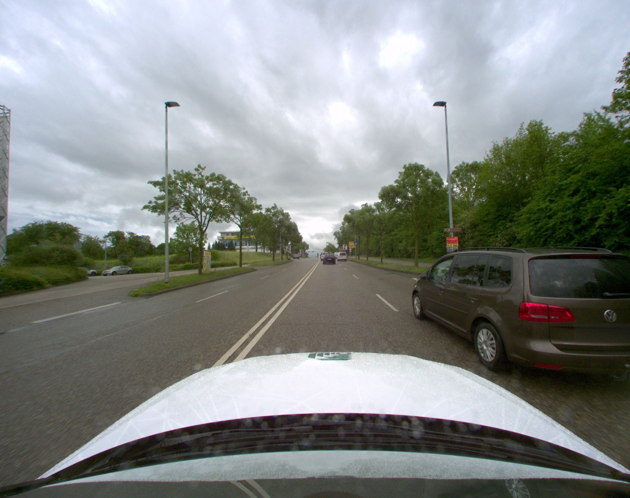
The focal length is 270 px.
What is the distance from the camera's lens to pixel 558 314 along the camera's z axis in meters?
2.45

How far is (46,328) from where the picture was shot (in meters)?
6.80

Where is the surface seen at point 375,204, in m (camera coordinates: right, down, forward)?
(7.07, -5.11, 30.60)

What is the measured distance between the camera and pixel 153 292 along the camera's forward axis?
12.5 m

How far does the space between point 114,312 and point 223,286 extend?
642 cm

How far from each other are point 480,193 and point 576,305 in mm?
22891

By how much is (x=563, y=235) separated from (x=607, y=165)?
3605 millimetres

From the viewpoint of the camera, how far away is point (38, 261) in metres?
18.6

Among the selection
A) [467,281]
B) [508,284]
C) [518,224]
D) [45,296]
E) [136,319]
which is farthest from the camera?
[518,224]

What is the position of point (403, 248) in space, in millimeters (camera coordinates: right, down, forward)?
(14235, -144, 41892)

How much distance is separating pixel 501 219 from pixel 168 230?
2249cm

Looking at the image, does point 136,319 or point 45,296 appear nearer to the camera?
point 136,319

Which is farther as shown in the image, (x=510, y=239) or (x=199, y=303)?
(x=510, y=239)

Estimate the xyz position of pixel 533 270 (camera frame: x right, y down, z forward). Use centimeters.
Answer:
(343, 34, 401)

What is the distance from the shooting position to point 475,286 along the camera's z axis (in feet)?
12.5

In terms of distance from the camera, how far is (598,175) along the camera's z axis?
11650 millimetres

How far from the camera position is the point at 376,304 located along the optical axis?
7813 mm

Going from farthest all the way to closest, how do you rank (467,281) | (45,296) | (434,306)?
(45,296) > (434,306) > (467,281)

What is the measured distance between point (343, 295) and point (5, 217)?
1906cm

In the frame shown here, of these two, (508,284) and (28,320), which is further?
(28,320)

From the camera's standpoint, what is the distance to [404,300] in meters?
8.33

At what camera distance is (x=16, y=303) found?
1029cm

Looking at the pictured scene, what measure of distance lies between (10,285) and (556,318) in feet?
60.9
